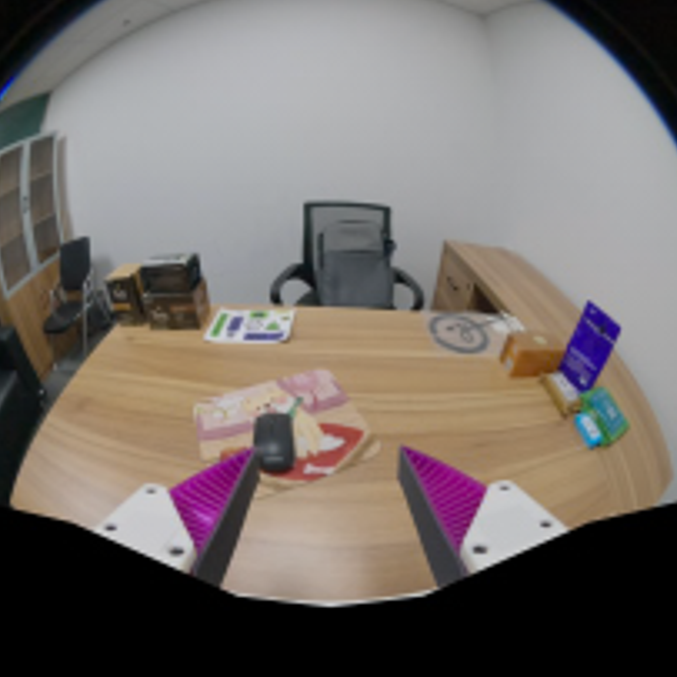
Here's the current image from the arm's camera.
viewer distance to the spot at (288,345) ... 615 mm
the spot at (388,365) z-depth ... 576 mm
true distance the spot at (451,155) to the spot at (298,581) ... 1959 mm
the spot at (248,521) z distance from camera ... 307 mm
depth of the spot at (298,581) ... 246 mm
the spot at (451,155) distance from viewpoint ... 1408 mm
